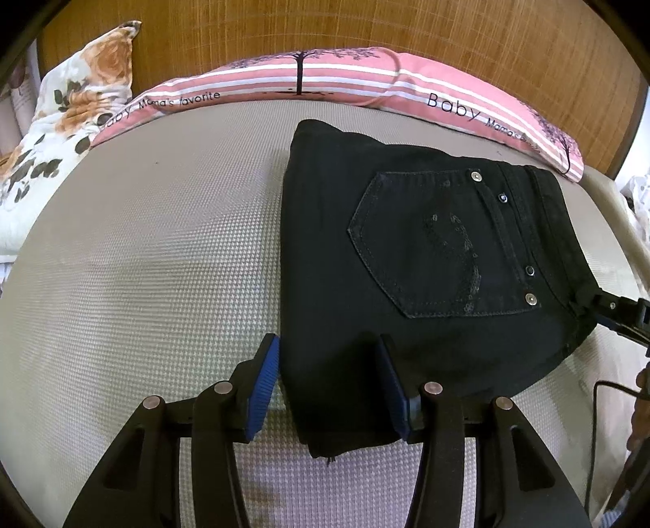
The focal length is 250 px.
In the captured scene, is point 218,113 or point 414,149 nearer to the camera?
point 414,149

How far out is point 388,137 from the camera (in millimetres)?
270

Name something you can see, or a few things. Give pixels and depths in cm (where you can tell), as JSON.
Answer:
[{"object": "pink pillow", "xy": [325, 81], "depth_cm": 28.0}, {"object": "stitched back pocket", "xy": [439, 244], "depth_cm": 15.0}, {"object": "folded pants", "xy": [427, 260], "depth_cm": 14.4}, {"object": "mattress", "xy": [142, 264], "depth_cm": 15.2}, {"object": "floral cushion", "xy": [65, 110]}]

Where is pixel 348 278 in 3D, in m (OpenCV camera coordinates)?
(0.012, 0.002, 0.133)

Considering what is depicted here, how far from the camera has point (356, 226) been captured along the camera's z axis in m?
0.15

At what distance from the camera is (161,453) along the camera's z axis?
0.153 ft

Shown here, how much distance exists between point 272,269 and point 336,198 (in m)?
0.06

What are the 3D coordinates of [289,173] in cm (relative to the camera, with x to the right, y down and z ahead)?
(-2.5, -6.9, 16.0)

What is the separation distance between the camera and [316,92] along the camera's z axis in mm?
298

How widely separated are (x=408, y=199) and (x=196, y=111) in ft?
1.18

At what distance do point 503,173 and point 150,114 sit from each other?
1.662ft

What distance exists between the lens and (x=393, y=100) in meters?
0.29

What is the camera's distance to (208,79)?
0.866 ft

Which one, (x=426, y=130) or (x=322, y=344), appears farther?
(x=426, y=130)

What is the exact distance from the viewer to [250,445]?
0.337 ft

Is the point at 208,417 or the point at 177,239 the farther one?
the point at 177,239

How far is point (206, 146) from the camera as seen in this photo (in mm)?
237

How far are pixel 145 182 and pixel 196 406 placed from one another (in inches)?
9.89
